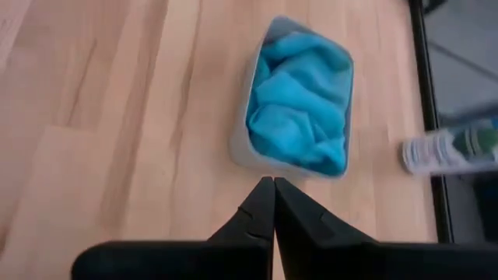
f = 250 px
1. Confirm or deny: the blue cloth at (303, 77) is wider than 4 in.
yes
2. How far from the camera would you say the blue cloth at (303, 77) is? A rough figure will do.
About 13 in from the camera.
